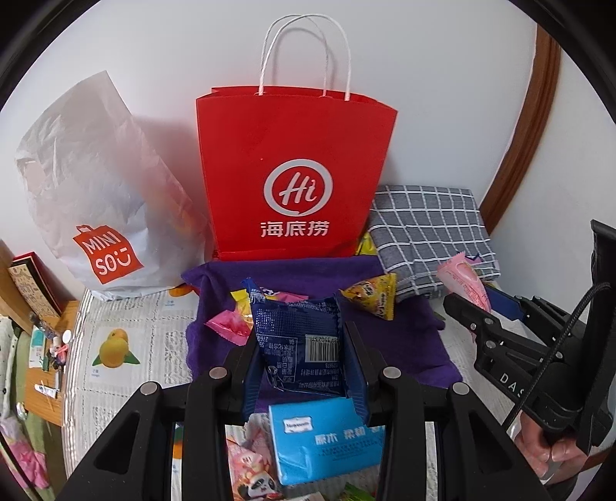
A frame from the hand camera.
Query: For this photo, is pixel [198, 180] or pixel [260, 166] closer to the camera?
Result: pixel [260, 166]
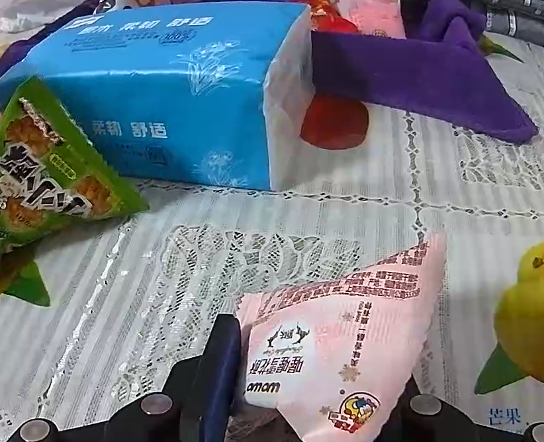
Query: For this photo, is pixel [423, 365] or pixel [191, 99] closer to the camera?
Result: pixel [423, 365]
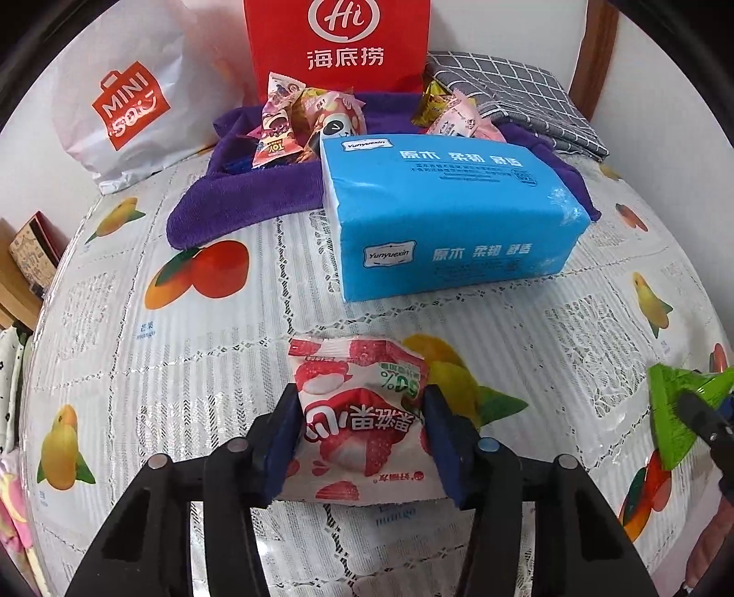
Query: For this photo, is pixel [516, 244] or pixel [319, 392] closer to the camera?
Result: pixel [319, 392]
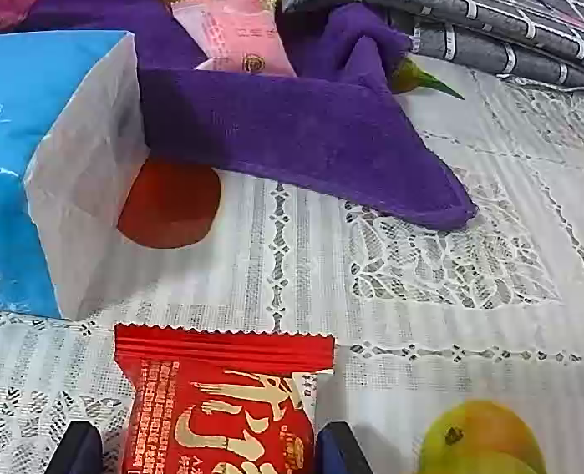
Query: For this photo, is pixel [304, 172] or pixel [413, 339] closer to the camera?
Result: pixel [413, 339]
